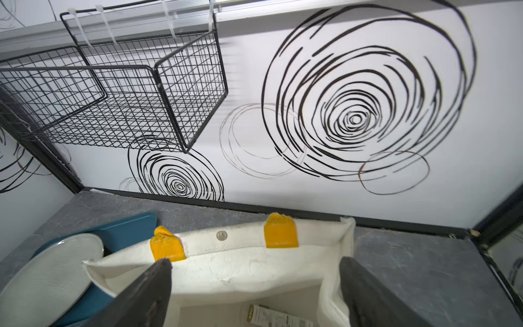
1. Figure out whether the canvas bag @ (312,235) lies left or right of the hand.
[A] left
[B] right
B
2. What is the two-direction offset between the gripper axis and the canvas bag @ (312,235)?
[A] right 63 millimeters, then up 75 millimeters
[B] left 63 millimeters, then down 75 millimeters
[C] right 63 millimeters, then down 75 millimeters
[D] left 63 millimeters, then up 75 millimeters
C
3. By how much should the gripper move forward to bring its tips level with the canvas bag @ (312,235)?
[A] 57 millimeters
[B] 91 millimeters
B
